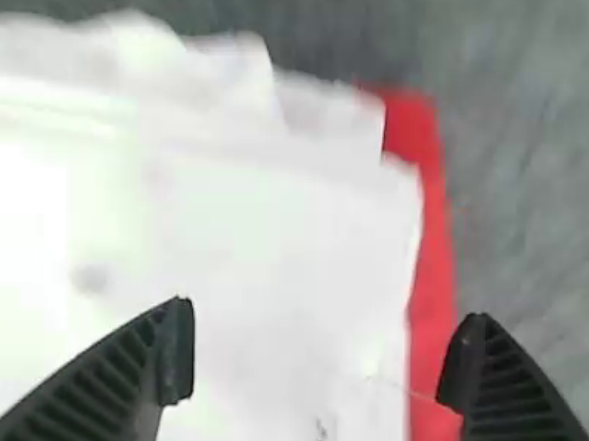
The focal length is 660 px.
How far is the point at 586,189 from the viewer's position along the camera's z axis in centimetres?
23.5

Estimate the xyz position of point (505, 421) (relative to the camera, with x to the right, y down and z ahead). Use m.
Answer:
(0.031, 0.029, 0.100)

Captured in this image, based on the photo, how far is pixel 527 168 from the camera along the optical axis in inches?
9.15

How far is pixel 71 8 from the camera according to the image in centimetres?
21.5

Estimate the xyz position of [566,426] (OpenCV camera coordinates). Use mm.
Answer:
(39, 30, 100)

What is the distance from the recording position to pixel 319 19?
225 millimetres

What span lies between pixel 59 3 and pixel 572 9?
0.174m

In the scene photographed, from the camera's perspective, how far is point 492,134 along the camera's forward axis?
23.1 centimetres

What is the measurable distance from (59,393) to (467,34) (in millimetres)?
186

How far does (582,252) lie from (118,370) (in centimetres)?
17.9

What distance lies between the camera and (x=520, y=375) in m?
0.111

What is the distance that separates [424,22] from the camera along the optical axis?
0.753 feet

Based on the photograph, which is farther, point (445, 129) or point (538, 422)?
point (445, 129)

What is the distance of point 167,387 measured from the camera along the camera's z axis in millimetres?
117

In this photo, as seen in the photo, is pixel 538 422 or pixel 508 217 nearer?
pixel 538 422

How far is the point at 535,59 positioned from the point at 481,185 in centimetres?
4.7

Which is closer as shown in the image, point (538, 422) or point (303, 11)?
point (538, 422)

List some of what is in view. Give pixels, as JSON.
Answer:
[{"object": "stacked white shirt", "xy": [55, 229]}]
